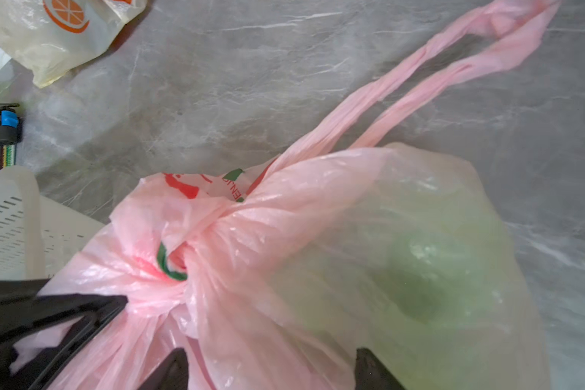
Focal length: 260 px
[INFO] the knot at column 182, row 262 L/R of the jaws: Left
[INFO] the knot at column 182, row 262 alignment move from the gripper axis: 3.7 centimeters to the left, 2.4 centimeters up
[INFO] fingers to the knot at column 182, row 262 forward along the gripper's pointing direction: 2.6 centimeters
